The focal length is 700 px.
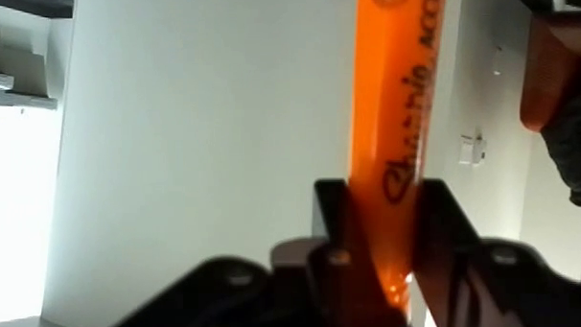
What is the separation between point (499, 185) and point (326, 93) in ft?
3.759

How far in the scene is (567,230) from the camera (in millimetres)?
4143

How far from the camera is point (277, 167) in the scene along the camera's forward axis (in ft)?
12.172

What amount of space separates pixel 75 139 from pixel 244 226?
143.2 centimetres

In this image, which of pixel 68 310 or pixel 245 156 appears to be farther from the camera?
pixel 68 310

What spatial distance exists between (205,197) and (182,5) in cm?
115.2

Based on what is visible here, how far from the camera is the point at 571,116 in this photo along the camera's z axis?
336.3 cm

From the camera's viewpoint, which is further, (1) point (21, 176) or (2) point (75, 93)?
(1) point (21, 176)

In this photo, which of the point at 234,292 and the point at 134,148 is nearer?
the point at 234,292

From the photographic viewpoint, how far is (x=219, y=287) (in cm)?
11.6

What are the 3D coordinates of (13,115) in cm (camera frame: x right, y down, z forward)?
(-230.2, -39.9, 572.5)

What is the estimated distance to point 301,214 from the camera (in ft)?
11.855

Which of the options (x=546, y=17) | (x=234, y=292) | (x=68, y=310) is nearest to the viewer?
(x=234, y=292)

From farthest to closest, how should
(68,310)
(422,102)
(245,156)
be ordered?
(68,310)
(245,156)
(422,102)

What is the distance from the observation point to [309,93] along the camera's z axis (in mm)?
3656

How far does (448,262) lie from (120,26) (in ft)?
14.630

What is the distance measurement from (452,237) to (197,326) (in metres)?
0.058

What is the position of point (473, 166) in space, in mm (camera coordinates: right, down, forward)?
(928, 14, 3655)

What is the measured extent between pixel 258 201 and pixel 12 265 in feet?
9.273

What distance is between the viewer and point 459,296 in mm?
133

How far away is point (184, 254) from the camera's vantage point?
398.3 centimetres

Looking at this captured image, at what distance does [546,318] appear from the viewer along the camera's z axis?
0.342 feet

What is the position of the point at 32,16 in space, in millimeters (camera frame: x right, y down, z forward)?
(-2261, -1284, 6011)
